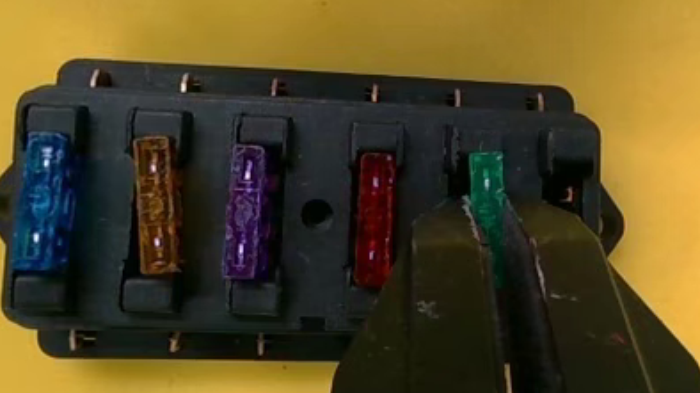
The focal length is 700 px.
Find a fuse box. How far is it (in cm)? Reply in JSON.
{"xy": [185, 212], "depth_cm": 10.8}
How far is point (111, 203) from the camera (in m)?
0.107
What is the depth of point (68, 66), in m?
0.118
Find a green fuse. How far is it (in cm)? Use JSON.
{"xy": [485, 164], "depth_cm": 10.8}
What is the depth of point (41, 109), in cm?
10.4
